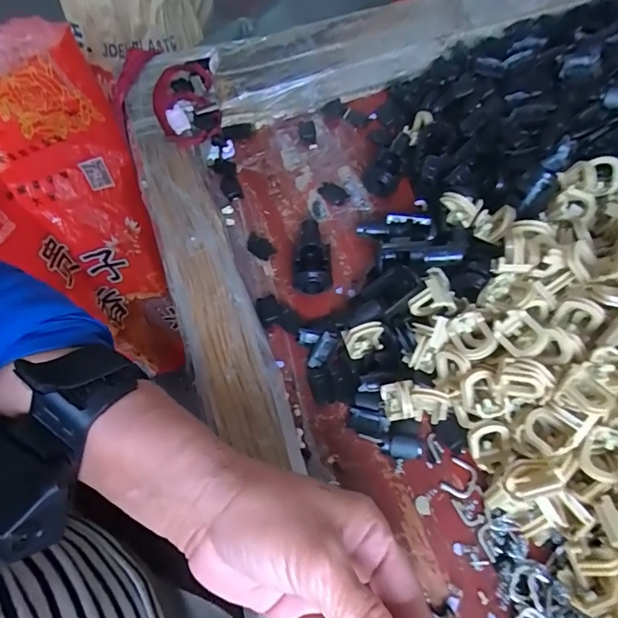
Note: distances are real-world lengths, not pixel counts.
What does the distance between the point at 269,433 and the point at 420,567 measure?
10.5 cm

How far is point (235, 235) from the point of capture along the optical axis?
337 millimetres

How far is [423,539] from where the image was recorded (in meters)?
0.25

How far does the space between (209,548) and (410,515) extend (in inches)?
4.62

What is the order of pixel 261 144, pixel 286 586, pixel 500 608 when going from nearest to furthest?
1. pixel 286 586
2. pixel 500 608
3. pixel 261 144

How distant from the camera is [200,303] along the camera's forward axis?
297 mm

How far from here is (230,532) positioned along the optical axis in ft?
0.60

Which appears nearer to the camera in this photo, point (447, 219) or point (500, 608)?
point (500, 608)

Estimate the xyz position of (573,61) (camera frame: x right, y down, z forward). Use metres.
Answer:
(0.191, -0.179, 0.335)

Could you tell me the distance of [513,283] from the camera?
27.2 cm

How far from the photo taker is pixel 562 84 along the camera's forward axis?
334 mm

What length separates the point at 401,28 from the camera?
0.40 metres

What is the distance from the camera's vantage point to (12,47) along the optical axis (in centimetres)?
60.0

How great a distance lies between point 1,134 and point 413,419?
0.68 metres

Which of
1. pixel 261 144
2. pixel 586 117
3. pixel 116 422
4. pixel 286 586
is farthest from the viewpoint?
pixel 261 144

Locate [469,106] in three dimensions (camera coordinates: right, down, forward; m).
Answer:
(0.122, -0.154, 0.353)

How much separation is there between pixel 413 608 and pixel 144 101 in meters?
0.40

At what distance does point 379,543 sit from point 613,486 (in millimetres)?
126

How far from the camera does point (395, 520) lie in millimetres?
254

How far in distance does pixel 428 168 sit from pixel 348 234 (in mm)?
75

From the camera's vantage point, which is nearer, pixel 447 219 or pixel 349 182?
pixel 447 219

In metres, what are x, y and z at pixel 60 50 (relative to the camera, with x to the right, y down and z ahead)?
(-0.299, -0.312, 0.559)

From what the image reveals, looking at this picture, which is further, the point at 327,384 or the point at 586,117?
the point at 586,117
